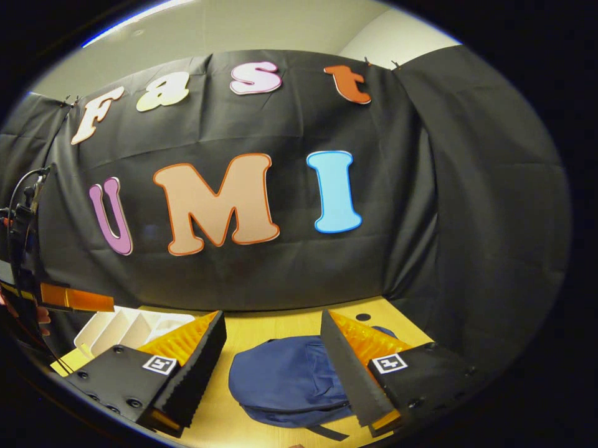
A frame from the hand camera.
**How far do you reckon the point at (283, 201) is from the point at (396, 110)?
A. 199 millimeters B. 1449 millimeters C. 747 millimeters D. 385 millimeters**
C

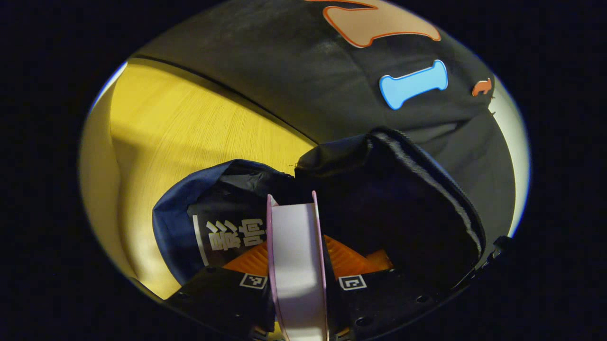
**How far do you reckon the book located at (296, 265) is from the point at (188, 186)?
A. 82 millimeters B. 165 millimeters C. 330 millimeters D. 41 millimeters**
B

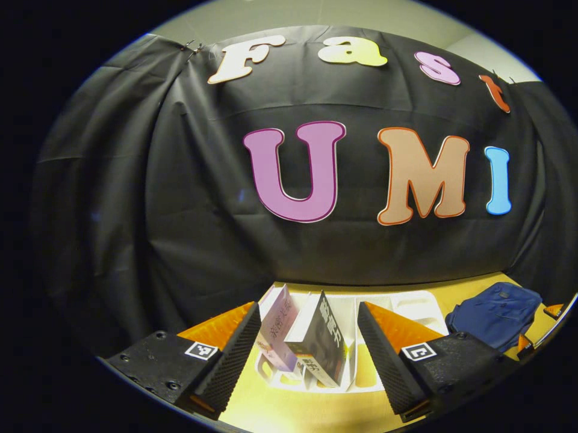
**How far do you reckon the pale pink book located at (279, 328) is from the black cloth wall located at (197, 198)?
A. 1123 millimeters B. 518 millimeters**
B

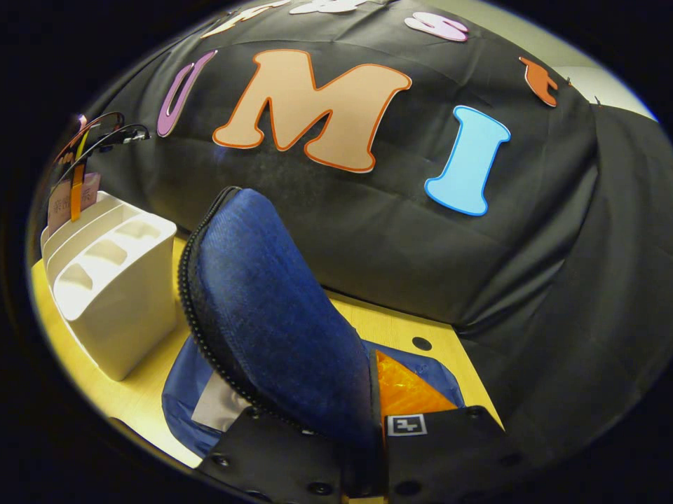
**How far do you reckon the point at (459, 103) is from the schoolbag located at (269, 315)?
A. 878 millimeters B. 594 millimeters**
B

